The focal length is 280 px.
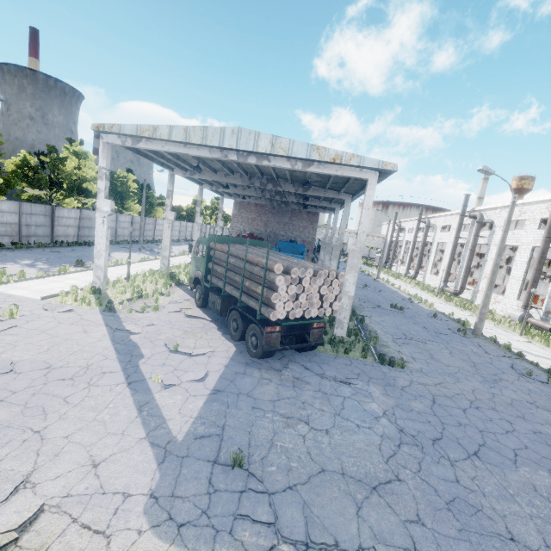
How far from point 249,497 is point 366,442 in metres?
3.22

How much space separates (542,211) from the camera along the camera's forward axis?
24.7m

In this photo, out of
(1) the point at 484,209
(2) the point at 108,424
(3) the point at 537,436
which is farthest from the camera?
(1) the point at 484,209

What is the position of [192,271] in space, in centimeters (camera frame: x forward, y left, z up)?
(1531, 462, 22)

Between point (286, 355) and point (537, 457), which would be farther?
point (286, 355)

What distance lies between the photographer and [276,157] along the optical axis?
42.1ft

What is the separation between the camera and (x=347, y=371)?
32.8ft

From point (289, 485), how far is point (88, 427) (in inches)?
169

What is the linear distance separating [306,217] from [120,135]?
22917 millimetres

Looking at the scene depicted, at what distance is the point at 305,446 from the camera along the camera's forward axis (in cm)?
618

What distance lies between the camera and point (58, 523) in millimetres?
3986

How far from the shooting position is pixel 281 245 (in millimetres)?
28812

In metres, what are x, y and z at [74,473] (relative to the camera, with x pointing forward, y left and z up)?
(4.75, 3.47, -3.41)

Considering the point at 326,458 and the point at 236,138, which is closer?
the point at 326,458

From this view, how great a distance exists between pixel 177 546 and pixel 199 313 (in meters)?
10.1

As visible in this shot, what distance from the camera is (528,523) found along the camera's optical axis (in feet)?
16.9

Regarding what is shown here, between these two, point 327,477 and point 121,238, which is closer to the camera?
point 327,477

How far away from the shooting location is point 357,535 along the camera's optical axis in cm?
445

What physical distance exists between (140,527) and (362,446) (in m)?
4.70

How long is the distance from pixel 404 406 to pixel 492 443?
2.17m

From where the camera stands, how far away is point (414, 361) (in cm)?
1205

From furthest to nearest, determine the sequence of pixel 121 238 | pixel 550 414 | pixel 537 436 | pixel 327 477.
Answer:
pixel 121 238 > pixel 550 414 > pixel 537 436 > pixel 327 477

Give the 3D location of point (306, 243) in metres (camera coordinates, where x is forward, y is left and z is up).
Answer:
(33.75, -3.85, 3.96)
